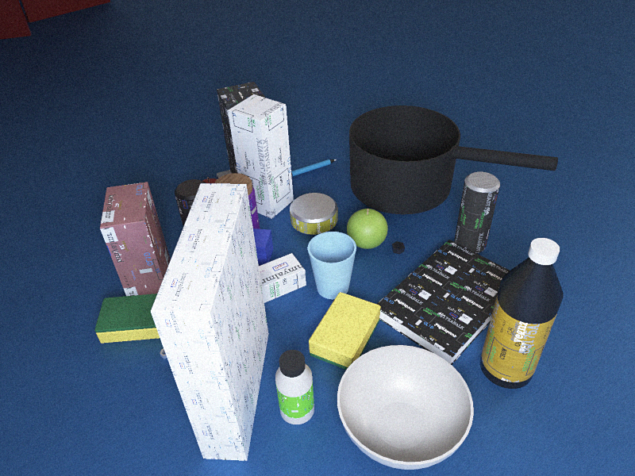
How far into the scene is the box at (216, 320), counting from the camera?
A. 969 millimetres B. 3691 millimetres C. 1891 millimetres D. 497 millimetres
=> D
Can you tell how far the can at (476, 210) is from the camera?
A. 845 millimetres B. 1787 millimetres C. 399 millimetres D. 3782 millimetres
=> A
Is the separation between the spot at pixel (410, 301) and the camera under 400 millimetres?
A. No B. Yes
=> A
